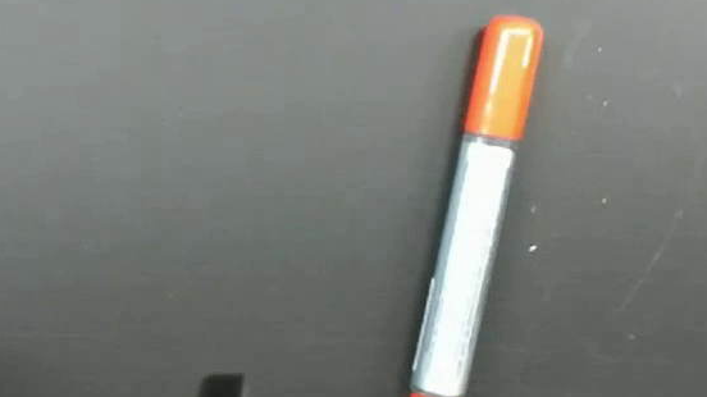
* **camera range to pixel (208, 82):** 31 cm
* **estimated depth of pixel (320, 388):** 32 cm
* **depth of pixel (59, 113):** 31 cm
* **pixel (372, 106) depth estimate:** 32 cm
